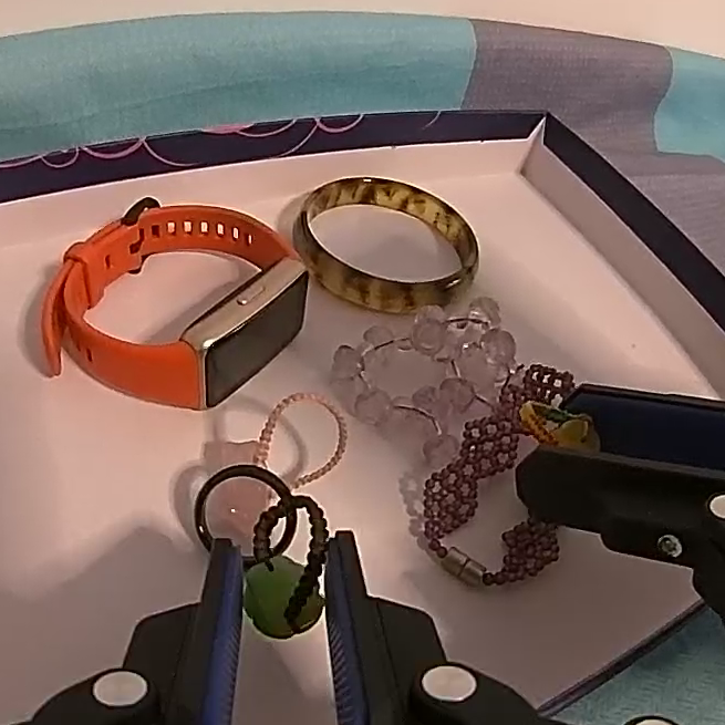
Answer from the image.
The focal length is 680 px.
<question>Is the width of the orange smartwatch @ (246, 330) over 3.9 cm?
A. Yes
B. No</question>
<answer>A</answer>
<question>Up or down: where is the green stone pendant @ (270, 584) in the image relative to the orange smartwatch @ (246, 330)?
A. up
B. down</question>
<answer>B</answer>
